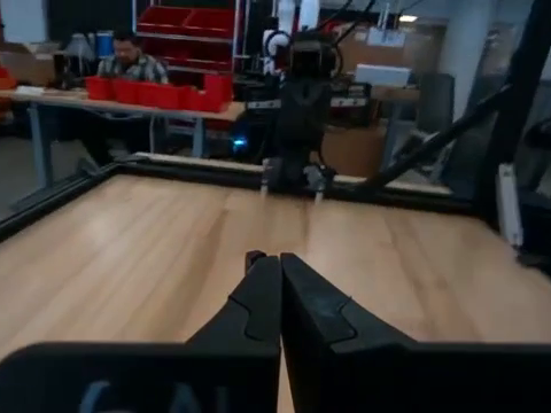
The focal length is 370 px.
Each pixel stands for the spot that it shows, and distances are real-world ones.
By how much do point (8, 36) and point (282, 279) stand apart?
504.7 centimetres

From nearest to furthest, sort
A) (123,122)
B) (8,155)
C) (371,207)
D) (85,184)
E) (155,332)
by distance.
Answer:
1. (155,332)
2. (85,184)
3. (371,207)
4. (123,122)
5. (8,155)

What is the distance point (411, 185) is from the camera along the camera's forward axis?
2.745 ft

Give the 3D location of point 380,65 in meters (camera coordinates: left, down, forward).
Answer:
(-0.594, -0.802, 2.164)

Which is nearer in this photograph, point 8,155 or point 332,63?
point 332,63

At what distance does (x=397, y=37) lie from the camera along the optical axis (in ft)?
7.12

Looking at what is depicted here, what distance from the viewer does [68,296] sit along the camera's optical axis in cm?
36.4

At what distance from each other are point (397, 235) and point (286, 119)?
259 millimetres

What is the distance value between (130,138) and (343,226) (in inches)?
111.80

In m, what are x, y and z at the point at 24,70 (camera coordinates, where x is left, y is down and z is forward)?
(1.812, -0.984, 2.548)

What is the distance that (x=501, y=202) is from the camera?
671 mm

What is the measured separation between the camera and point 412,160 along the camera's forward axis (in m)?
0.70

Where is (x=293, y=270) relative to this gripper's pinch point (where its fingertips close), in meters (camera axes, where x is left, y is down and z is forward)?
(-0.002, -0.004, -0.016)

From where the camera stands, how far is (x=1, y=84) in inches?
92.01

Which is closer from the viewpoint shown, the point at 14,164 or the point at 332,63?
the point at 332,63

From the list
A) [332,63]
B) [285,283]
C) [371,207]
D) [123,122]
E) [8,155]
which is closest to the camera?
[285,283]

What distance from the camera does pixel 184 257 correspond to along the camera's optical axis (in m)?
0.47

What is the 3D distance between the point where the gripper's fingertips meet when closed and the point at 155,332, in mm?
270

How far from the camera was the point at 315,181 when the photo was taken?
74.2 cm

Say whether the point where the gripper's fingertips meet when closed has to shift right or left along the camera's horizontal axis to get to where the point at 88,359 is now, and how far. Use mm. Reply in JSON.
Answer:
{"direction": "left", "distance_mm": 20}

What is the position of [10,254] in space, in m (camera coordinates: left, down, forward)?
(0.319, 0.057, 0.423)

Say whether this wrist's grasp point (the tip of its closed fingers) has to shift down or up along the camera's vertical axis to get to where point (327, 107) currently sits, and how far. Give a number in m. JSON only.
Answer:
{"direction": "up", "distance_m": 0.164}

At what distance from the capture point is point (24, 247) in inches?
17.35

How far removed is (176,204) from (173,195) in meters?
0.04

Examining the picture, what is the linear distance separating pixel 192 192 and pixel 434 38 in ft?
12.59

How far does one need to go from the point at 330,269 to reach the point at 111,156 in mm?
3235
